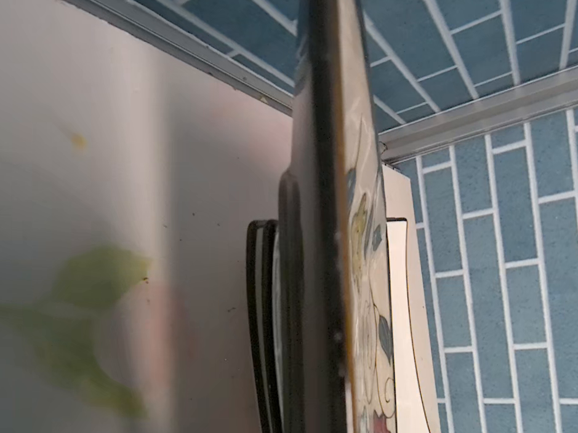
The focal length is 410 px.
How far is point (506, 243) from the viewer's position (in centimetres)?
46.7

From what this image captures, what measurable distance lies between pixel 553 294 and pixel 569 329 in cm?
4.0

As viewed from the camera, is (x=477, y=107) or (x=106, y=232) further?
(x=477, y=107)

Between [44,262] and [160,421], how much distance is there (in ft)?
0.223

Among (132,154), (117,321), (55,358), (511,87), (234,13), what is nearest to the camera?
(55,358)

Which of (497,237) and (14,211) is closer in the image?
(14,211)

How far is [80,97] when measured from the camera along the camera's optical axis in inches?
6.29

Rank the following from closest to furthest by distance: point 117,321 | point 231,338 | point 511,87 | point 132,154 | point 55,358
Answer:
point 55,358 < point 117,321 < point 132,154 < point 231,338 < point 511,87

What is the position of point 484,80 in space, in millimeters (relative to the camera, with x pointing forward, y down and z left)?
(424, -120, -192)

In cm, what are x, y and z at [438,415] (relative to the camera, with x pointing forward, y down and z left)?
(48.5, 23.8, -19.1)

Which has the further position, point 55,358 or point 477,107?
point 477,107

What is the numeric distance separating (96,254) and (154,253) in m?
0.024

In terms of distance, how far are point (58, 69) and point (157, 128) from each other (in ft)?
0.131

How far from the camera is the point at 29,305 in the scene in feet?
0.416

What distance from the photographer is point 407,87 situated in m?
0.413

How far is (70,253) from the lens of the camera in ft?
0.464

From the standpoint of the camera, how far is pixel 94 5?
245mm

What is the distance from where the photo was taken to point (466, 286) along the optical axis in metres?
0.485

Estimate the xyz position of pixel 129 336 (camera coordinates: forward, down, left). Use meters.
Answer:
(0.151, 0.042, 0.059)

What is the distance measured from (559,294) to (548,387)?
0.330ft

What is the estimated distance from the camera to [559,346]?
42.9 centimetres

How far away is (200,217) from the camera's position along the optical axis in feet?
0.643

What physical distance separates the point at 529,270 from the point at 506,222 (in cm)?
5.7
